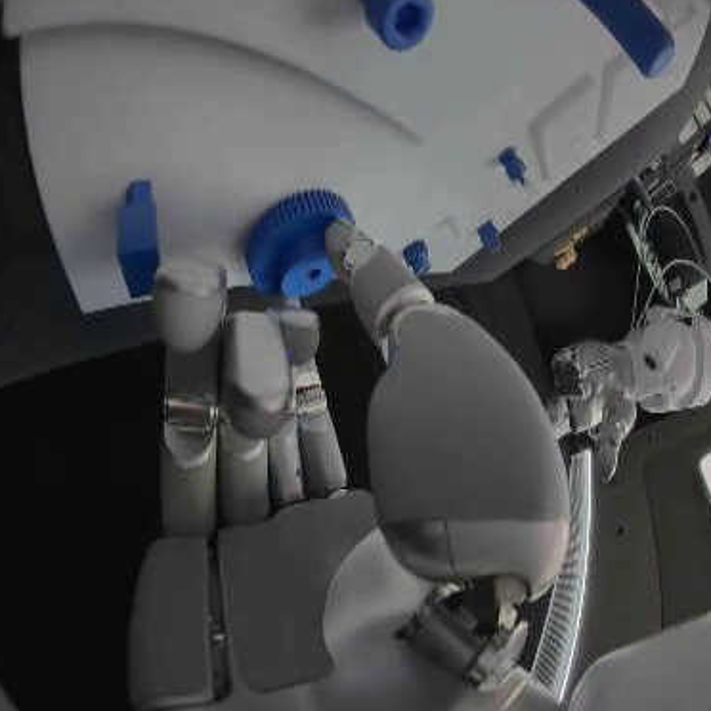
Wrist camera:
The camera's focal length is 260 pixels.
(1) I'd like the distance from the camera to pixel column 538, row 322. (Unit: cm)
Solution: ~216.8 cm
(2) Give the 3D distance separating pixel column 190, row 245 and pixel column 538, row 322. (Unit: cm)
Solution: ~279.6 cm
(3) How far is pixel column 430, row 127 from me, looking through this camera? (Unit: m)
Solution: ~0.088 m
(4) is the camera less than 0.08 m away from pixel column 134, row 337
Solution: no
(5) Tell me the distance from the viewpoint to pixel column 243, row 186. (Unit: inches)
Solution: ~3.4 in
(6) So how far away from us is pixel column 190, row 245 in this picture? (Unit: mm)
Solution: ~97 mm
